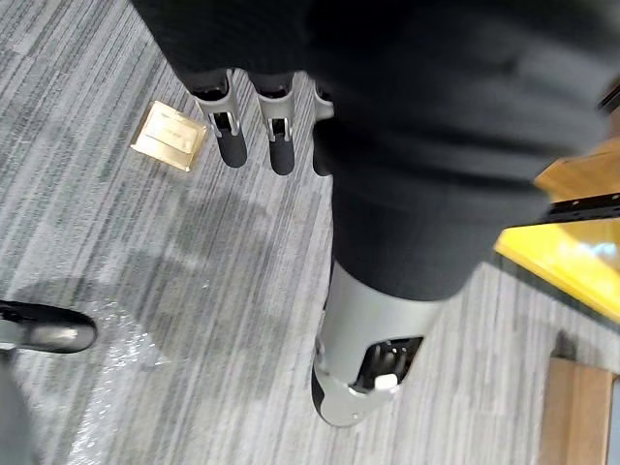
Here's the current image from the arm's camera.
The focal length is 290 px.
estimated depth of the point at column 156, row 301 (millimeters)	549
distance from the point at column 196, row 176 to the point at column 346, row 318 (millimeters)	581
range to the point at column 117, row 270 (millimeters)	529
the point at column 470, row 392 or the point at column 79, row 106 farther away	point at column 470, row 392
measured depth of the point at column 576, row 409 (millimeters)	976
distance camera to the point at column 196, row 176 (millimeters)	599
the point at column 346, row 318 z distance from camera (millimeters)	105
